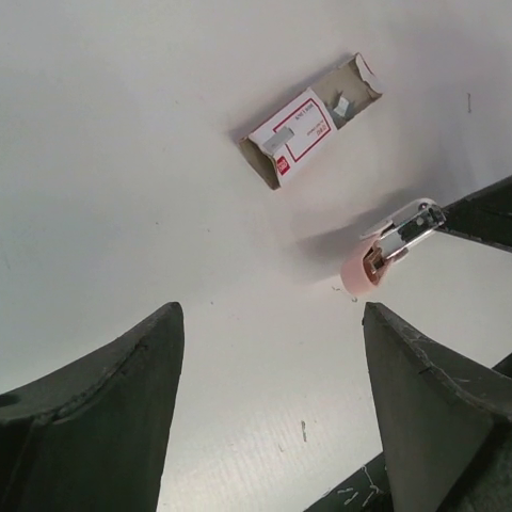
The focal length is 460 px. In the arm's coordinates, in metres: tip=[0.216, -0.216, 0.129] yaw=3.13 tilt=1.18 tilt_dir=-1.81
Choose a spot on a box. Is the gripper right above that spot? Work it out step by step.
Box: pixel (284, 143)
Going straight down, the gripper lands at: (170, 338)
Offset right in the picture ≈ 0.062 m
Offset up in the picture ≈ 0.123 m
Picture right, in the arm's axes = (cos(yaw), sin(yaw)) = (cos(3.13), sin(3.13)) = (-1.000, 0.012)
Picture up, in the arm's axes = (-sin(yaw), cos(yaw)) = (-0.012, -1.000)
Move = offset right · picture right + offset up · picture up = 0.062 · (-1.000, 0.012) + 0.123 · (-0.012, -1.000) = (-0.063, -0.122) m
Target = tip + move = (0.216, -0.216) + (-0.063, -0.122) = (0.153, -0.338) m
Distance to move = √((-0.063)² + (-0.122)²) = 0.137 m
Lined up (within 0.02 m)? 0.137 ≥ 0.02, so no
